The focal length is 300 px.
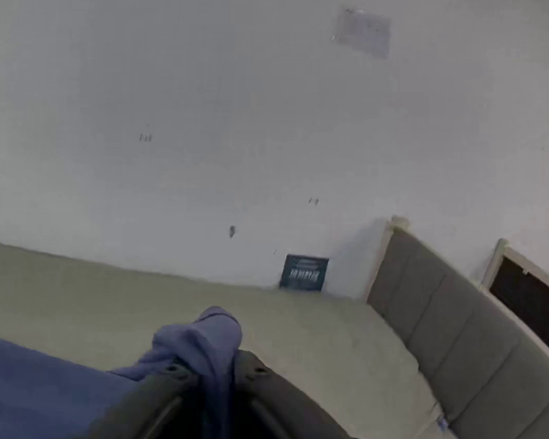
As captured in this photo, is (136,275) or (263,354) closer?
(263,354)

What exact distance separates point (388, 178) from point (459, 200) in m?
0.42

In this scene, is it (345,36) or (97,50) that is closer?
(97,50)

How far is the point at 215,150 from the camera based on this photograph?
946mm

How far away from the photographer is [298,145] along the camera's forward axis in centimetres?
99.2

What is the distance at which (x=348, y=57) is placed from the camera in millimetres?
926

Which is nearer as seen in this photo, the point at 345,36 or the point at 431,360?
the point at 431,360

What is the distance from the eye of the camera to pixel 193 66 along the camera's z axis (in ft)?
2.77

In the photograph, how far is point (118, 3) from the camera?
0.72 meters

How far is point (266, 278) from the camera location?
113.0cm

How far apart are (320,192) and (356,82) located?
419 millimetres

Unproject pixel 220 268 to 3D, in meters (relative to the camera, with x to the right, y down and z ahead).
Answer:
(-0.201, 0.182, 1.081)

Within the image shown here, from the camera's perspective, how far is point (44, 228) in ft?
2.95

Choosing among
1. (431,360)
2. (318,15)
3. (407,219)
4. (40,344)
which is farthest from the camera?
(407,219)

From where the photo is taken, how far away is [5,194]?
0.82 meters

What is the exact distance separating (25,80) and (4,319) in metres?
0.83

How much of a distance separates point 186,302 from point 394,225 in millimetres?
808

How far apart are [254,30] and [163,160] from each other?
1.744 ft

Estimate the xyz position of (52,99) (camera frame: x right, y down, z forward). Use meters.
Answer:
(-0.753, -0.433, 0.767)

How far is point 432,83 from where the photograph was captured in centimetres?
100.7

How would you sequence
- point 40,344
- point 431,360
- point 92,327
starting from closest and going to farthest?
point 40,344, point 92,327, point 431,360

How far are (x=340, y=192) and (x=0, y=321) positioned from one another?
116.2 cm

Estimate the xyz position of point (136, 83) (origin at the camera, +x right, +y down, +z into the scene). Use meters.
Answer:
(-0.435, -0.451, 0.823)
